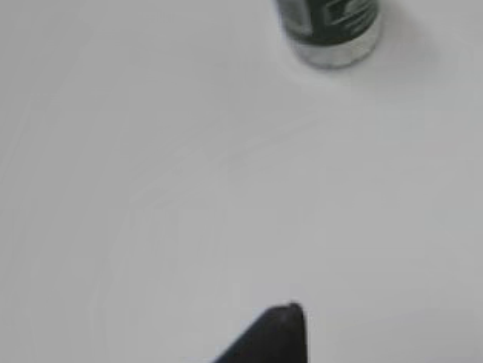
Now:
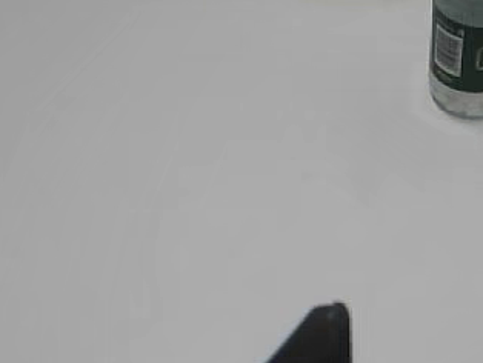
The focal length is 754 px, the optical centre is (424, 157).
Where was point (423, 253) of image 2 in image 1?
[307, 234]
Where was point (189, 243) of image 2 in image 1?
[55, 274]
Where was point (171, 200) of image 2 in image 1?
[25, 229]
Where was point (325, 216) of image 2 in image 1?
[197, 213]
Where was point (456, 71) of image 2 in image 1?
[307, 29]
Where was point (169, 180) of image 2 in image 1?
[19, 205]
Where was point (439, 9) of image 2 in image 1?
out of view
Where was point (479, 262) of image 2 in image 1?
[366, 233]
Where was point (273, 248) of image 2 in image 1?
[146, 262]
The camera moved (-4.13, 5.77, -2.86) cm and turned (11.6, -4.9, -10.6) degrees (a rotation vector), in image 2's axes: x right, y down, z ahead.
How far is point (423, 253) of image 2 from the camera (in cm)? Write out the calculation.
In image 1: (307, 234)
Lens distortion: small
With the camera's turn undone = (307, 234) rotated by (-11.6, 4.9, 10.6) degrees = (342, 373)
Disparity in y = 373 - 253 = 120 px
Pixels from centre = 373 - 157 = 216 px
Depth = (focal length * move down - pixels from centre * move ahead) / disparity = (754 * 5.77 - 216 * (-2.86)) / 120 = (4350.58 - (-617.76)) / 120 = 4968.34 / 120 = 41.4 cm
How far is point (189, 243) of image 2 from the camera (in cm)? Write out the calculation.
In image 1: (55, 274)
Lens distortion: small
With the camera's turn undone = (55, 274) rotated by (-11.6, 4.9, 10.6) degrees = (89, 363)
Disparity in y = 363 - 243 = 120 px
Pixels from centre = 363 - 157 = 206 px
Depth = (focal length * move down - pixels from centre * move ahead) / disparity = (754 * 5.77 - 206 * (-2.86)) / 120 = (4350.58 - (-589.16)) / 120 = 4939.74 / 120 = 41.2 cm
